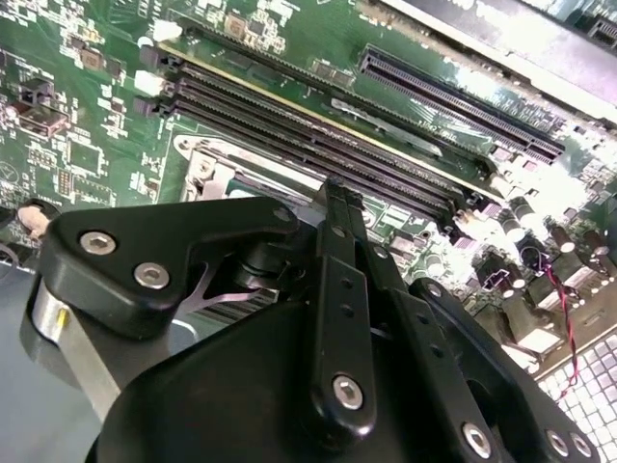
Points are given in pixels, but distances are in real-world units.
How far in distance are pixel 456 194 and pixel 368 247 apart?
0.075 m

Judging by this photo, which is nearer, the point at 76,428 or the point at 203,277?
the point at 203,277

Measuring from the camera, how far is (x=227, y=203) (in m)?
0.104

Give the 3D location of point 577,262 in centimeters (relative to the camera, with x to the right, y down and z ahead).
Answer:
(13.0, 1.6, 18.1)

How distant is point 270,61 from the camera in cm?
14.6

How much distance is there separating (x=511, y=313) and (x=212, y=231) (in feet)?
0.598

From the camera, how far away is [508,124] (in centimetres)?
14.8

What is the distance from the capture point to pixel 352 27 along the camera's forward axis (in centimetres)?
14.1

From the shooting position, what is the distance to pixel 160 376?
5.9cm

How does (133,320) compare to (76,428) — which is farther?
(76,428)

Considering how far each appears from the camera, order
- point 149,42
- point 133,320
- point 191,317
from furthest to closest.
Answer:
1. point 191,317
2. point 149,42
3. point 133,320

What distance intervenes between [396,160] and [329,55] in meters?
0.052

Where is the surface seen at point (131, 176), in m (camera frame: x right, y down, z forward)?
(-0.088, -0.027, 0.191)

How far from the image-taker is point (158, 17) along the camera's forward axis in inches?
5.75

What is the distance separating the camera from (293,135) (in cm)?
16.4

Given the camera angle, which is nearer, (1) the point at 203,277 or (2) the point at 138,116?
(1) the point at 203,277

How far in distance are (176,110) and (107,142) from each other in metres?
0.045

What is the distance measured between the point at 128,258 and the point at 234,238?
0.029 metres

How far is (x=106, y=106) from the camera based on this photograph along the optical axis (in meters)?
0.170

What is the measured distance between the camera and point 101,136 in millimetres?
179

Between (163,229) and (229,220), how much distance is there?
19 millimetres

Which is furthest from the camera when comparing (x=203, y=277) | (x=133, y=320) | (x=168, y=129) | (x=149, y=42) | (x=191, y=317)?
(x=191, y=317)

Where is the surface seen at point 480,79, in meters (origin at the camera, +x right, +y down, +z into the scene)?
(0.068, -0.058, 0.148)
